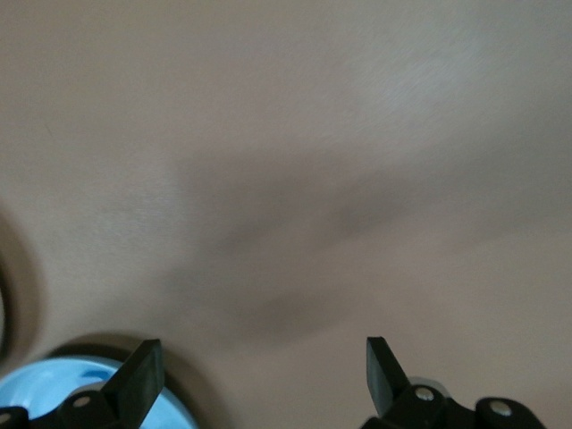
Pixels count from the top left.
<question>Say how far the surface at (x=68, y=317) is from the surface at (x=530, y=353).</question>
<answer>Roughly 35.6 centimetres.</answer>
<question>How far back from the lens is the surface at (x=511, y=225)?</question>
<answer>Around 22.8 centimetres.</answer>
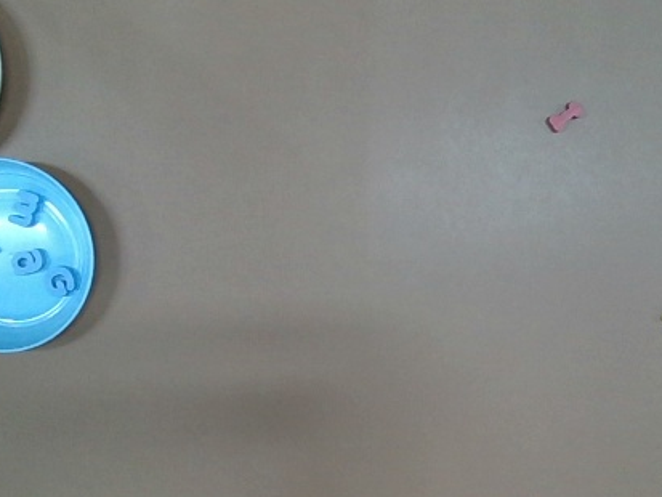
<question>Say how far the surface at (x=271, y=194) is from the surface at (x=371, y=452).</question>
<answer>Roughly 28.9 centimetres.</answer>
<question>How far back from the lens is the surface at (x=271, y=194)?</question>
<answer>Around 64.4 centimetres.</answer>
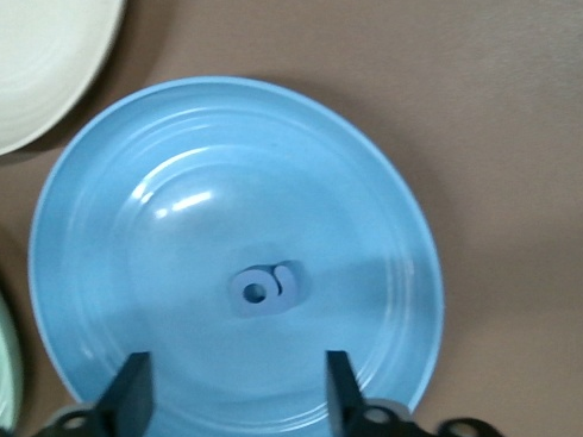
<question>Say how far the surface at (x=207, y=14) is from the surface at (x=408, y=56).</question>
<answer>Roughly 9.6 centimetres.</answer>
<question>How far back from the lens is the surface at (x=276, y=231)?</question>
<answer>Around 22.4 centimetres.</answer>
